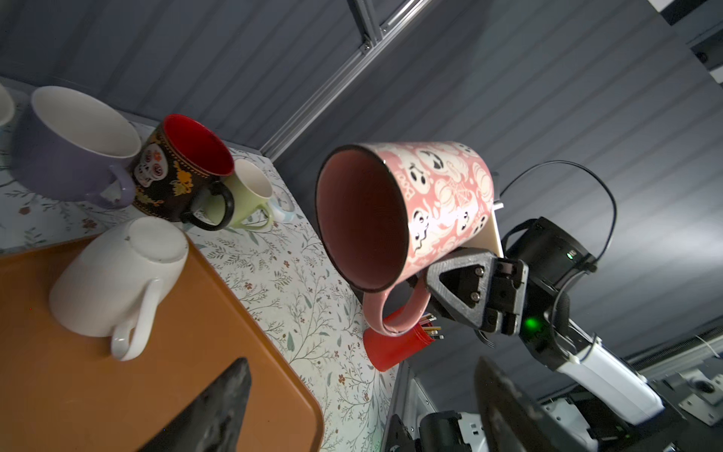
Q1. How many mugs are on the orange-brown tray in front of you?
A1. Just one

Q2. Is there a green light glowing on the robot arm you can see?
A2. Yes, it is.

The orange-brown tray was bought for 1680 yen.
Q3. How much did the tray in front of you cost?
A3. 1680 yen

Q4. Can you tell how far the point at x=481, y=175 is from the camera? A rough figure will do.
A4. Maybe 19 cm.

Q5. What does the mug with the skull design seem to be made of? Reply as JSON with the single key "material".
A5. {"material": "ceramic"}

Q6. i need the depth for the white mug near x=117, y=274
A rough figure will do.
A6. 22 cm.

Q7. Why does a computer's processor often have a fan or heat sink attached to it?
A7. It carries away the heat the processor makes so that it doesn't overheat.

